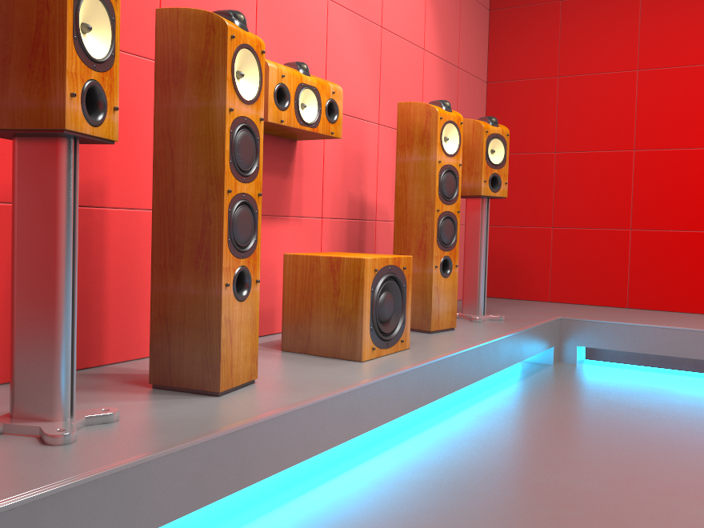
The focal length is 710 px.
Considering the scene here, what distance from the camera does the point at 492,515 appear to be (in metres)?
1.78

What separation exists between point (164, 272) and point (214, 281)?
159mm

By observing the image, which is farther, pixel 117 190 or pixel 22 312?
pixel 117 190

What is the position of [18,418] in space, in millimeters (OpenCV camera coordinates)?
(-729, 338, 1573)

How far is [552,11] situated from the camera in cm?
467

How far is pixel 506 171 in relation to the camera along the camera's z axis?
12.0 feet

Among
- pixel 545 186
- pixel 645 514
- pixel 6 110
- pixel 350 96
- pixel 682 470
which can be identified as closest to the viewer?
pixel 6 110

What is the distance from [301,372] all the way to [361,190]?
4.93 feet

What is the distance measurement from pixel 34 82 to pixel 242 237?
68 centimetres

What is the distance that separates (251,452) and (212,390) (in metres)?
0.29

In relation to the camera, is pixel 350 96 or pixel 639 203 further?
pixel 639 203

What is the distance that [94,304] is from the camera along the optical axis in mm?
2230

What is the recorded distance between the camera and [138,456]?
4.59ft

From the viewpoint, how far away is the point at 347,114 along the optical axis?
3.41 metres

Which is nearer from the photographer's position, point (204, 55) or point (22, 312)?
point (22, 312)

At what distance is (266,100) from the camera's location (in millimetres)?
2539

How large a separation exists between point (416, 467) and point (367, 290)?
621 millimetres

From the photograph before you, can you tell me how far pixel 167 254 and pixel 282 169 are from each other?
1135 mm

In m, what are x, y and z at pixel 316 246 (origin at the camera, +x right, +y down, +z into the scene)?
(-0.16, -0.08, 3.24)

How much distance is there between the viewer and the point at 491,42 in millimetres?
4894

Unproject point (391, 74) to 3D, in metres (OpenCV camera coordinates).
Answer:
(0.21, -1.01, 3.76)

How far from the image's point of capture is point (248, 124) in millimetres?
1971

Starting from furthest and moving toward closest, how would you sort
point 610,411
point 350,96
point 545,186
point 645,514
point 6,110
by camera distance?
point 545,186
point 350,96
point 610,411
point 645,514
point 6,110
